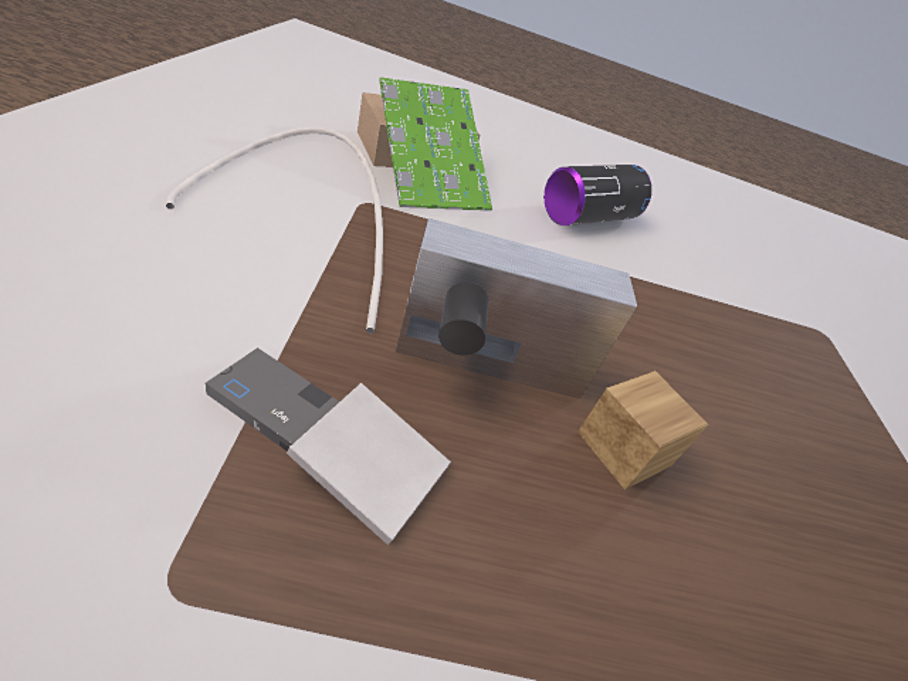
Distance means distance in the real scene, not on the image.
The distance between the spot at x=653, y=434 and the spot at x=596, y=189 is 34.4 centimeters.
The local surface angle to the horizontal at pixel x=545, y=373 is 90°.
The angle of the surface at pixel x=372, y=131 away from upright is 0°.
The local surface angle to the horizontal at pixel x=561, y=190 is 90°.
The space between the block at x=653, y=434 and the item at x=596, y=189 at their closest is 26.3 centimeters.
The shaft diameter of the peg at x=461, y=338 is 3.0 centimeters.
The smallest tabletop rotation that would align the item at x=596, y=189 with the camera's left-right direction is 30°.
